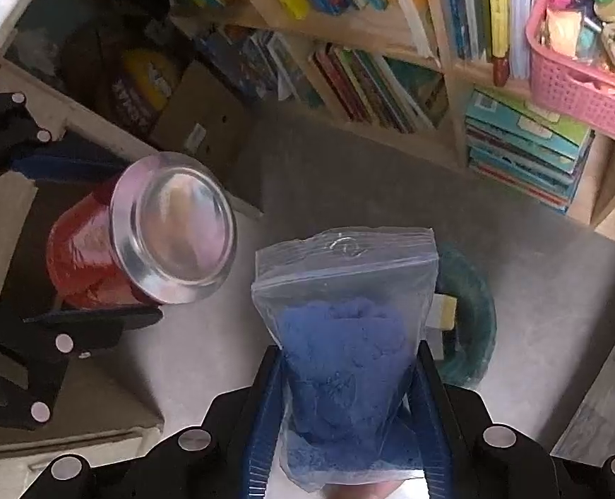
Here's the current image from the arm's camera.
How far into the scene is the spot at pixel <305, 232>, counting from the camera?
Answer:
Depth: 94.8 centimetres.
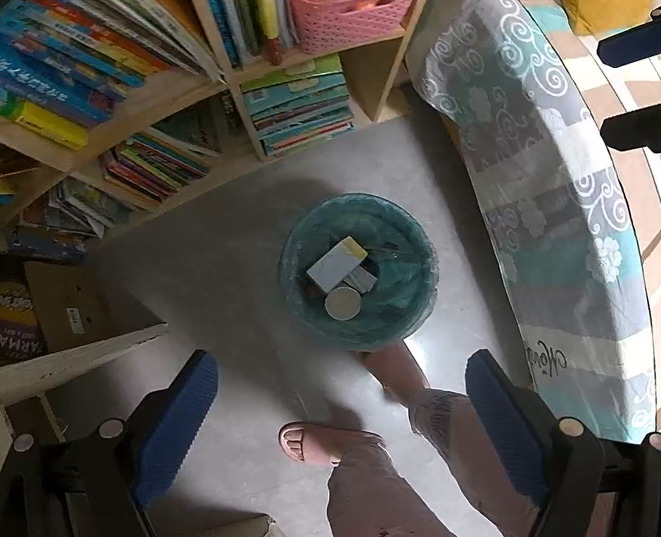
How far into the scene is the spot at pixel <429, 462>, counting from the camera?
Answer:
Depth: 79.5 centimetres.
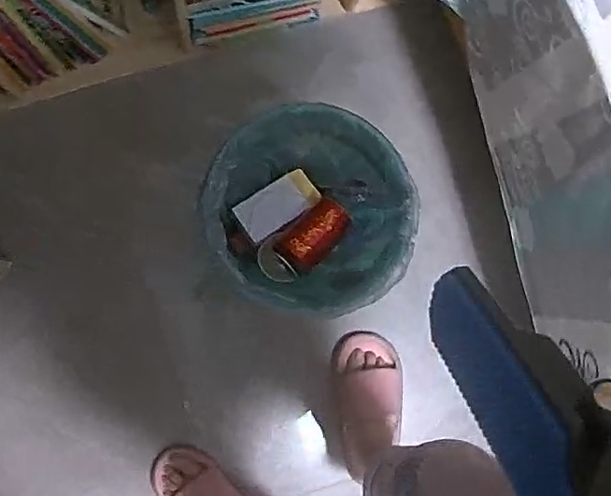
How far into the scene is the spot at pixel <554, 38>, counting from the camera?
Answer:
Depth: 58.6 centimetres.
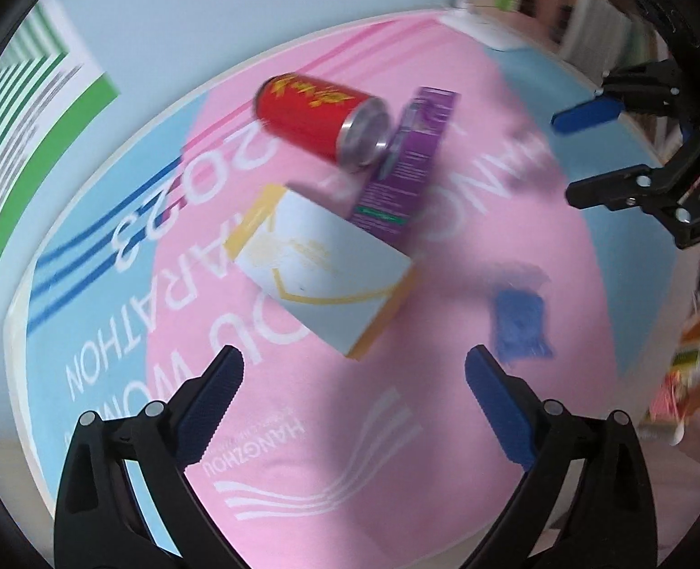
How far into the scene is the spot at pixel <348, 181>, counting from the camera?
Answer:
Depth: 22.0 centimetres.
